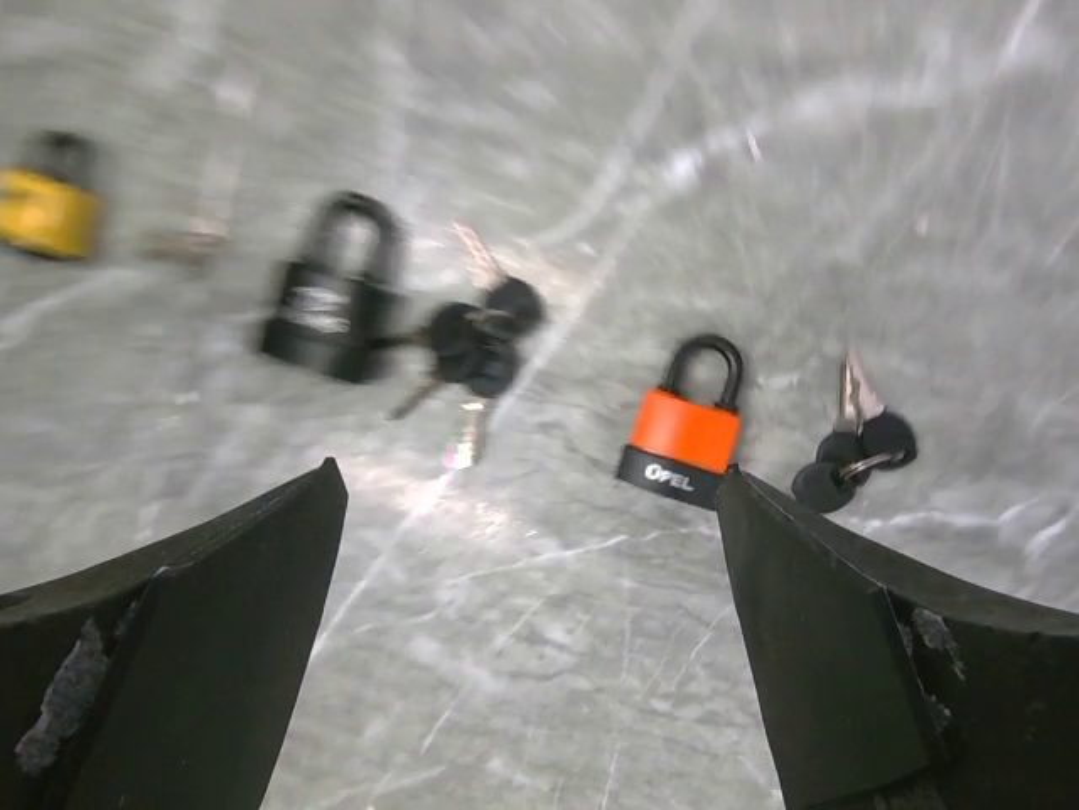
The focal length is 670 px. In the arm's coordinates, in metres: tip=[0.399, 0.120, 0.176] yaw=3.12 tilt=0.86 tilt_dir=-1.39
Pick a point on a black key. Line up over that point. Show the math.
Black key: at (818, 488)
Going straight down, the gripper lands at: (627, 429)
Error right in the image ≈ 0.083 m
Error up in the image ≈ -0.023 m
Image right, in the arm's axes = (cos(yaw), sin(yaw)) = (cos(3.12), sin(3.12)) = (-1.000, 0.022)
Image up, in the arm's axes = (-sin(yaw), cos(yaw)) = (-0.022, -1.000)
Move = error right · image right + error up · image up = 0.083 · (-1.000, 0.022) + (-0.023) · (-0.022, -1.000) = (-0.082, 0.025) m
New position = tip + move = (0.399, 0.120) + (-0.082, 0.025) = (0.317, 0.145) m
Distance to move = √((-0.082)² + 0.025²) = 0.086 m
Lined up to begin with (within 0.02 m)? 0.086 ≥ 0.02, so no
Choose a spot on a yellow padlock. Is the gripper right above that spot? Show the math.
Yellow padlock: at (51, 203)
Going straight down, the gripper lands at: (627, 429)
Error right in the image ≈ -0.295 m
Error up in the image ≈ 0.115 m
Image right, in the arm's axes = (cos(yaw), sin(yaw)) = (cos(3.12), sin(3.12)) = (-1.000, 0.022)
Image up, in the arm's axes = (-sin(yaw), cos(yaw)) = (-0.022, -1.000)
Move = error right · image right + error up · image up = -0.295 · (-1.000, 0.022) + 0.115 · (-0.022, -1.000) = (0.292, -0.121) m
New position = tip + move = (0.399, 0.120) + (0.292, -0.121) = (0.691, -0.001) m
Distance to move = √(0.292² + (-0.121)²) = 0.316 m
Lined up (within 0.02 m)? 0.316 ≥ 0.02, so no
